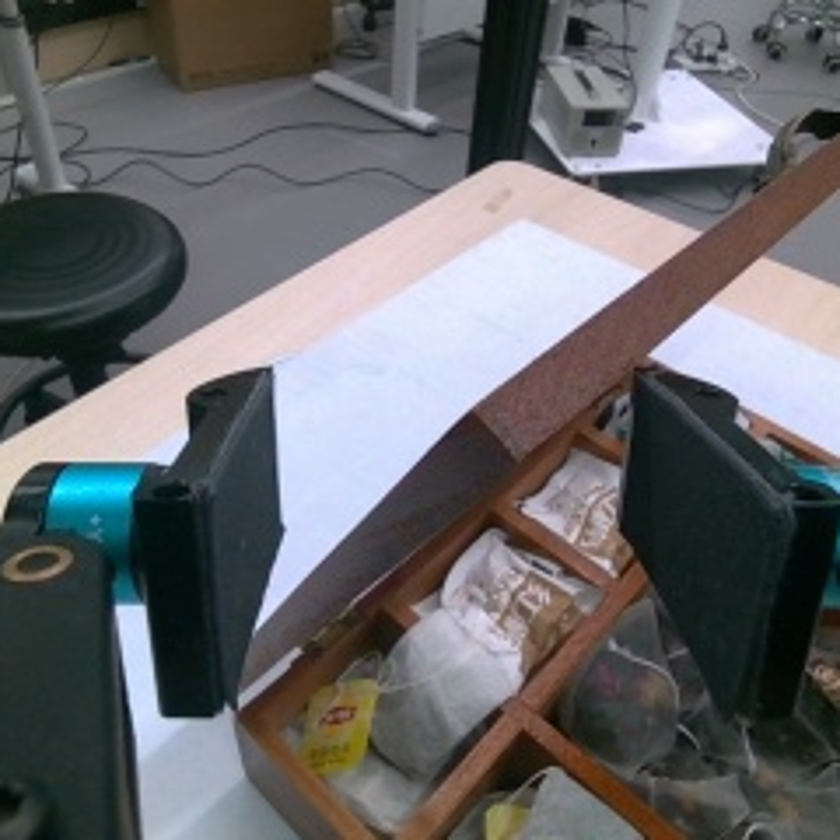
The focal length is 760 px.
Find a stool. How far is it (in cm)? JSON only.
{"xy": [54, 271], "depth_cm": 89.9}
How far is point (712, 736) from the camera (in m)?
0.25
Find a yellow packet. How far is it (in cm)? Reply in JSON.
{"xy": [341, 708], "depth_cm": 25.1}
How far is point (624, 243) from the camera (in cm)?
58.4
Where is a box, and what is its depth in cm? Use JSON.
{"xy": [229, 43], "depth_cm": 230.1}
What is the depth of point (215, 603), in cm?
8.1
